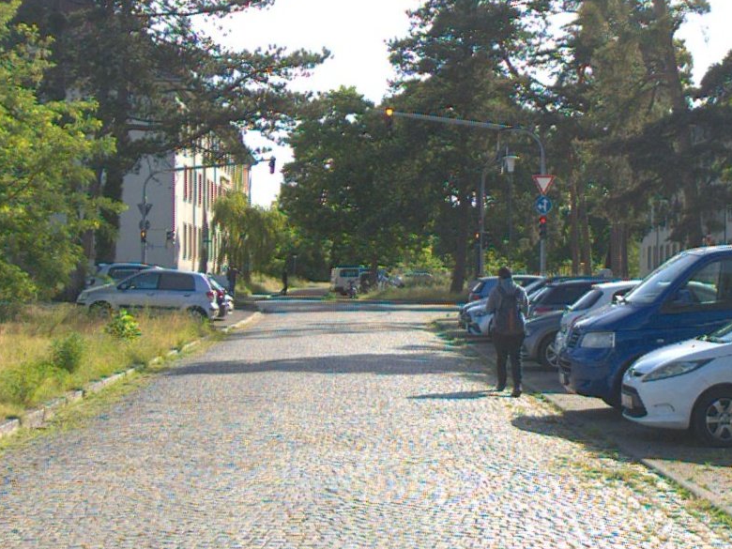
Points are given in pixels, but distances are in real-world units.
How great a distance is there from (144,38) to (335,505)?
5082cm

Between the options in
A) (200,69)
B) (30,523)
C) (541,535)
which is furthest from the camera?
(200,69)

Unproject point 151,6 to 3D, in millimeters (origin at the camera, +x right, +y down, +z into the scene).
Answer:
(-7851, -9372, 55642)

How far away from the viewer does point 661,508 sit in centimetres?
1084

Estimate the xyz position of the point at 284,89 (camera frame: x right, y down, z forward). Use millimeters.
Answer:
(-3383, -7324, 63202)

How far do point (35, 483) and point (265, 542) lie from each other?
3.27 m

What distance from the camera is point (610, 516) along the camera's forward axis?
32.8 feet

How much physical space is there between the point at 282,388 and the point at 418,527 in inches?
422

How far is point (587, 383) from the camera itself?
17406mm

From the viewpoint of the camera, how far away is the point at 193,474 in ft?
38.3

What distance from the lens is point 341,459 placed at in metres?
12.6

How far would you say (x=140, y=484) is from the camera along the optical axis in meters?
11.0

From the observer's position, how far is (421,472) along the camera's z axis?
467 inches

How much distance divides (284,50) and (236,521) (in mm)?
53472

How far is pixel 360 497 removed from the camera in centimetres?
1022

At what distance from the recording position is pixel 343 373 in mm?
23239

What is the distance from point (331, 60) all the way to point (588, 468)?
50.6 metres

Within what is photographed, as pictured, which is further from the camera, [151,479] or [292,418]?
[292,418]

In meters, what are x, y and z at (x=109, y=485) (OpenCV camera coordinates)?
(-1.89, 1.48, 11.18)

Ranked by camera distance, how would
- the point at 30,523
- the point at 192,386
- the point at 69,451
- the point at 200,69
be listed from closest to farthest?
1. the point at 30,523
2. the point at 69,451
3. the point at 192,386
4. the point at 200,69

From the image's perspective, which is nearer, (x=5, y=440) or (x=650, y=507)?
(x=650, y=507)

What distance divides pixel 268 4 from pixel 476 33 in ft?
64.9

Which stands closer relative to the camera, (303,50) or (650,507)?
(650,507)
